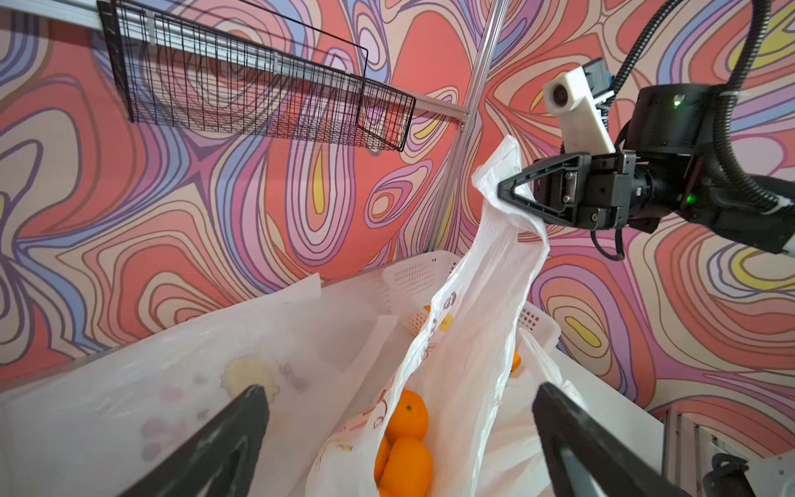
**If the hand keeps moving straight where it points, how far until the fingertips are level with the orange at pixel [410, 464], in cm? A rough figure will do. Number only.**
14

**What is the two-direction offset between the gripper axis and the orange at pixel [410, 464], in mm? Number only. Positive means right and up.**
(14, -315)

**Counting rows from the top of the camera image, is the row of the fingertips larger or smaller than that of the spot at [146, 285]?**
larger

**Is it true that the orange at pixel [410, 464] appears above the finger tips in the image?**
no

